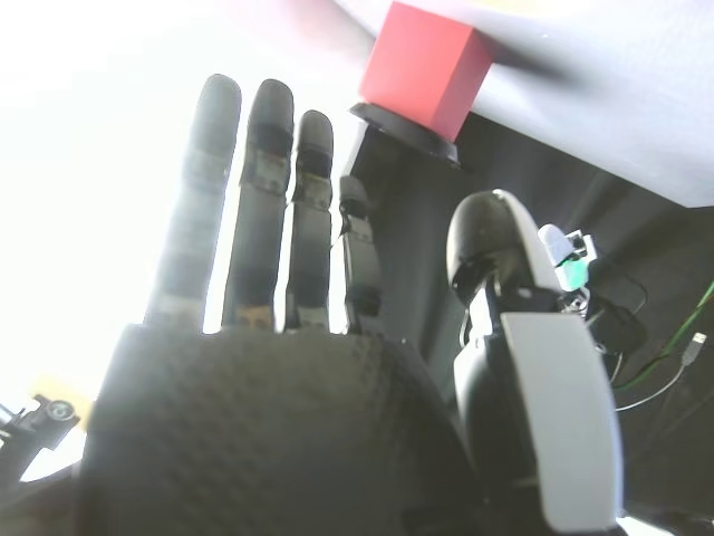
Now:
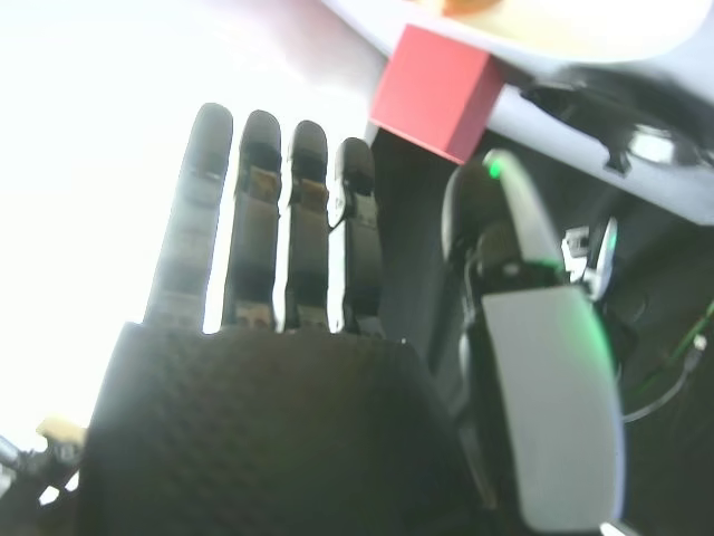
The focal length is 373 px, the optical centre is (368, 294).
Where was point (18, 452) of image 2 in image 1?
[12, 415]
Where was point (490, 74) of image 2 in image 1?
[475, 50]
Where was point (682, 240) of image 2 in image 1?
[670, 225]
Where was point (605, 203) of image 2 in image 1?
[595, 189]
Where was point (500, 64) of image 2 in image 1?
[484, 39]
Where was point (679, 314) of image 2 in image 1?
[668, 298]
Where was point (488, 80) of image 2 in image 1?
[472, 57]
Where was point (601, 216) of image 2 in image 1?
[592, 202]
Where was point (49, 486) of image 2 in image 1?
[42, 446]
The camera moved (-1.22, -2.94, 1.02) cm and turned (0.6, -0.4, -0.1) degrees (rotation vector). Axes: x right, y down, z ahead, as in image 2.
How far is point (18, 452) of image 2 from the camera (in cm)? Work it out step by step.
In image 1: (12, 415)
Lens distortion: too large to triangulate
Depth by eye ≈ 33.9 cm
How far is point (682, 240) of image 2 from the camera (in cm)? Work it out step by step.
In image 1: (670, 225)
Lens distortion: too large to triangulate
Depth by eye ≈ 88.0 cm
